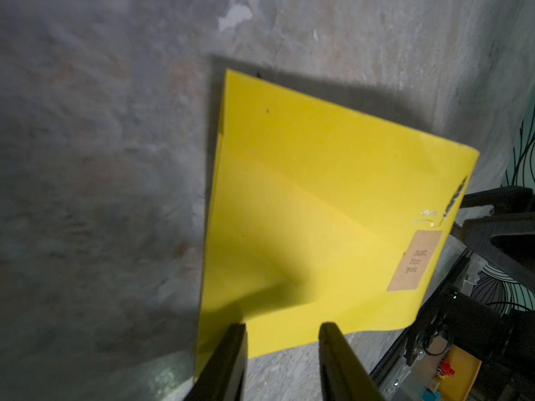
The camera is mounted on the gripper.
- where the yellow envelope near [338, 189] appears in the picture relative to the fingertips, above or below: above
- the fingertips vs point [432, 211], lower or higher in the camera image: lower
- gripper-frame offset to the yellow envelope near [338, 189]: 2.4 centimetres right / 5.0 centimetres up / 2.6 centimetres forward
